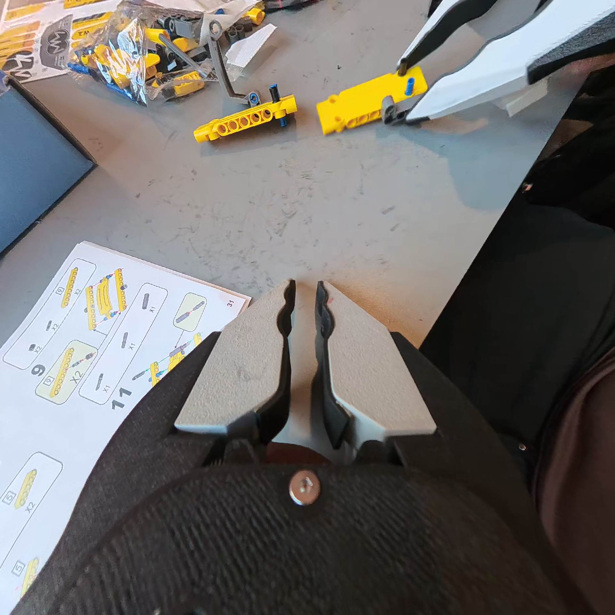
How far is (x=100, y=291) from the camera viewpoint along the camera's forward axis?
0.529 feet

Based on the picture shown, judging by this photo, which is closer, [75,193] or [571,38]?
[571,38]

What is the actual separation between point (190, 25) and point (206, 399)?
0.934ft

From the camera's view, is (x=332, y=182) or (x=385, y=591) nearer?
(x=385, y=591)

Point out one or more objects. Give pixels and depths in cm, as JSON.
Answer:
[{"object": "instruction booklet", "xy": [83, 349], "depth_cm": 15.0}, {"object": "dark box", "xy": [33, 159], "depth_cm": 16.2}, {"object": "panel", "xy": [362, 96], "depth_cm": 18.1}]

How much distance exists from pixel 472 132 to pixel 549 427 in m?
0.23

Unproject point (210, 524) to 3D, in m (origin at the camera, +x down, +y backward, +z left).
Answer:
(0.038, -0.045, 0.017)

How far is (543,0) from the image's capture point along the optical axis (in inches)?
5.97

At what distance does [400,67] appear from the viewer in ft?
0.57

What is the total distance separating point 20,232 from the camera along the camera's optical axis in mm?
175

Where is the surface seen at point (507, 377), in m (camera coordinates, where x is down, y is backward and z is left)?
(0.062, -0.228, -0.177)

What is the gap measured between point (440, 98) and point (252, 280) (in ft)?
0.52

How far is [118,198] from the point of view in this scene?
0.18 meters

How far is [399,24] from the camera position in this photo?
218 mm

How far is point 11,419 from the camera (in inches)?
5.33

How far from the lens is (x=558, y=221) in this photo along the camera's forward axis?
0.26m

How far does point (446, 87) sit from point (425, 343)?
0.711ft

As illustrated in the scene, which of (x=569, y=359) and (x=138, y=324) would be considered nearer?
(x=138, y=324)
